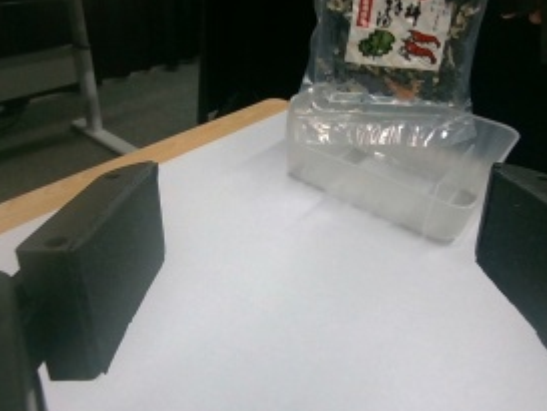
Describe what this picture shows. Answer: Between two dark gripper fingers, a clear plastic packet of what looks like dried food sits at a translucent plastic container on a white-covered table with a wooden edge.
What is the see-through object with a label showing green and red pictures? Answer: It is a clear plastic packet filled with what looks like dried food.
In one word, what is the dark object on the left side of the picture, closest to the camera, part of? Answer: Gripper
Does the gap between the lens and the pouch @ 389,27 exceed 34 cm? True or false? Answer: true
